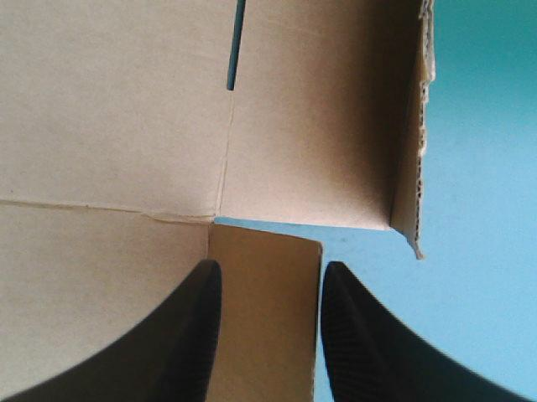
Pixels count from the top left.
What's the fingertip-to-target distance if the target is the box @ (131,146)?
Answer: approx 3.7in
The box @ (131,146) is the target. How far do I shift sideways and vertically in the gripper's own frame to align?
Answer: 2.4in left; 0.9in up
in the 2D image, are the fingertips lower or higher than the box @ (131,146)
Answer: lower
